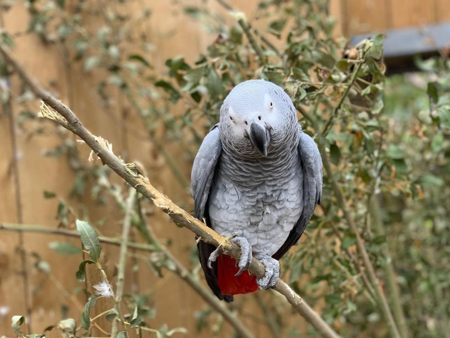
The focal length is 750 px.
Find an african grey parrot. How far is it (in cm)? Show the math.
Pixel: (254, 185)
Edges: (232, 299), (267, 81)
Apparent size = sqrt((267 - 232)^2 + (299 - 81)^2) = 221 px
Actual size ≈ 25.0 cm
Depth = focal length * actual size / apparent size = 750 * 25.0 / 221 = 84.8 cm
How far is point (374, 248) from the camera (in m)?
0.997
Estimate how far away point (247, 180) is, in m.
0.837
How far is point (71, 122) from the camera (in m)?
0.686
